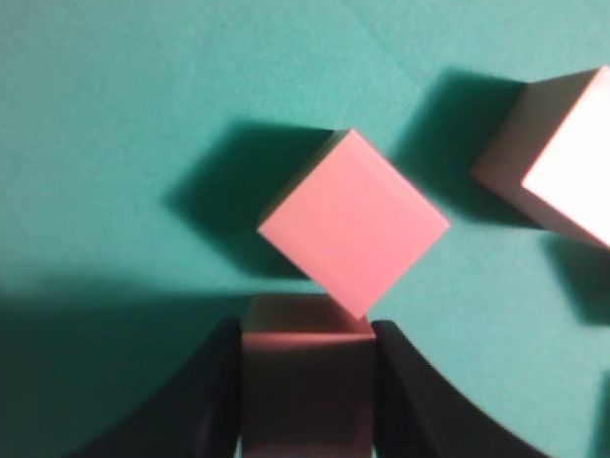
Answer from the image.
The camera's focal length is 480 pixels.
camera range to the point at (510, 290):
14.3 centimeters
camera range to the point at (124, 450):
6.8 centimeters
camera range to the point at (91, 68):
12.6 centimeters
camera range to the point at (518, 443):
7.1 centimeters
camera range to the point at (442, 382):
8.8 centimeters
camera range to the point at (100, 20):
12.5 centimeters
